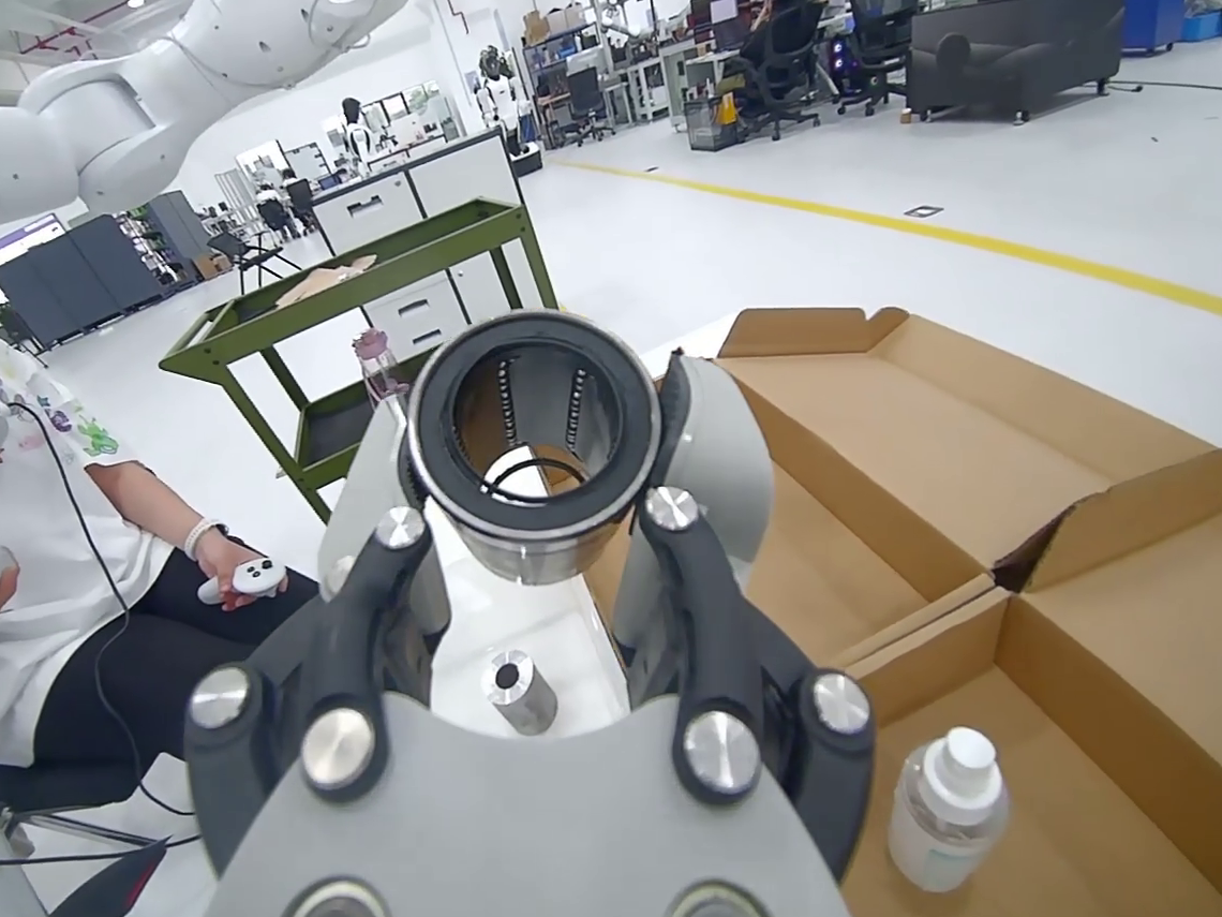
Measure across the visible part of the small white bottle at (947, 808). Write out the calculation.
Physical size ≈ 4.0 cm
Opposite edges: (895, 800), (1007, 819)
Size in the image = √((1007 - 895)² + (819 - 800)²) = 114 px
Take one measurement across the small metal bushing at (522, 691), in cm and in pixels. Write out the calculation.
Physical size ≈ 3.5 cm
Opposite edges: (496, 709), (542, 678)
Size in the image = √((542 - 496)² + (709 - 678)²) = 55 px
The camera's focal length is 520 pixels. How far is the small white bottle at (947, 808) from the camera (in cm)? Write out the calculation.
Distance = focal length · physical size / size in the image = 520 · 4.0 / 114 = 18.2 cm
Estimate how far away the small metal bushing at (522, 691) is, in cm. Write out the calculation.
Distance = focal length · physical size / size in the image = 520 · 3.5 / 55 = 33.1 cm
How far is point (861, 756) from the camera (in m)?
0.061
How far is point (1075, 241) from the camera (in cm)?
155.2
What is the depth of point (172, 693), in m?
0.612
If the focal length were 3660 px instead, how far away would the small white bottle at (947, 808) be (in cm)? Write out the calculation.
Distance = focal length · physical size / size in the image = 3660 · 4.0 / 114 = 128.4 cm
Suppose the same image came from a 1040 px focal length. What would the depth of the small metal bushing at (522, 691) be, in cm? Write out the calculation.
Distance = focal length · physical size / size in the image = 1040 · 3.5 / 55 = 66.2 cm
